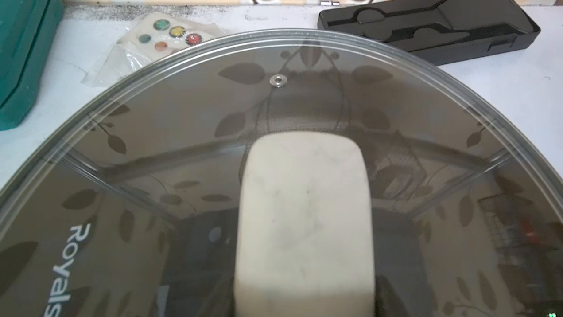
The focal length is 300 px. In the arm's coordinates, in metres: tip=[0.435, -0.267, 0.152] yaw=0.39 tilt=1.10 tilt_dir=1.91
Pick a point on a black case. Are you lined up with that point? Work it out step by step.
Black case: pixel (452, 27)
Going straight down, the gripper lands at: (305, 290)
Gap right in the picture: about 0.181 m
Gap up in the picture: about 0.269 m
Picture right, in the arm's axes = (cos(yaw), sin(yaw)) = (cos(0.39), sin(0.39)) = (0.925, 0.380)
Picture up, in the arm's axes = (-sin(yaw), cos(yaw)) = (-0.380, 0.925)
Move = gap right * picture right + gap up * picture up = 0.181 * (0.925, 0.380) + 0.269 * (-0.380, 0.925) = (0.065, 0.318) m
Target = tip + move = (0.435, -0.267) + (0.065, 0.318) = (0.500, 0.051) m
Distance to move = sqrt(0.065^2 + 0.318^2) = 0.325 m
Lined up (within 0.02 m)? 0.325 >= 0.02, so no
